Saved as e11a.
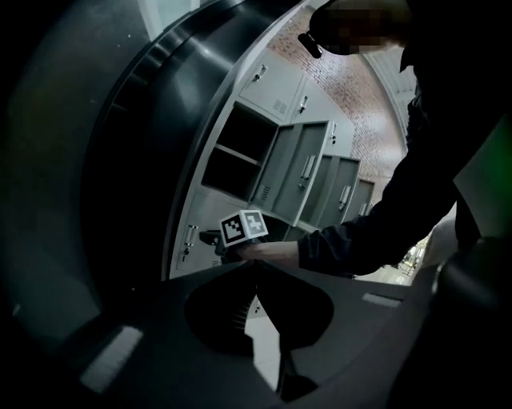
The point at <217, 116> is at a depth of 444 mm.
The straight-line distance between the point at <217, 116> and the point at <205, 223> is 482 mm.
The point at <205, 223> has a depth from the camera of 527 mm.
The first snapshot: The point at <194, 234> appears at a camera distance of 519 mm.
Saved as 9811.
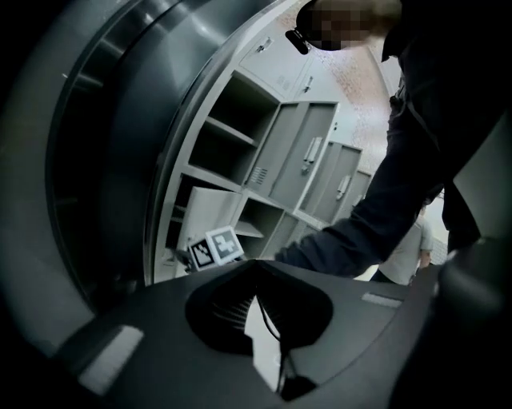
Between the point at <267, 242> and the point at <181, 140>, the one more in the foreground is the point at <181, 140>.
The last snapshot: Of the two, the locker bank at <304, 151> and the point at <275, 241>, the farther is the point at <275, 241>.
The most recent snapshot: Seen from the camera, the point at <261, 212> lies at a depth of 778 mm.
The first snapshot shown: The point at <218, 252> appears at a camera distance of 267 mm.
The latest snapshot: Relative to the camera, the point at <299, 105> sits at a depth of 380 mm.
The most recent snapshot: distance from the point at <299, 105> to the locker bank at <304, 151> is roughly 216 mm
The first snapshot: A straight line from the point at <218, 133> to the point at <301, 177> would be 385 mm long.
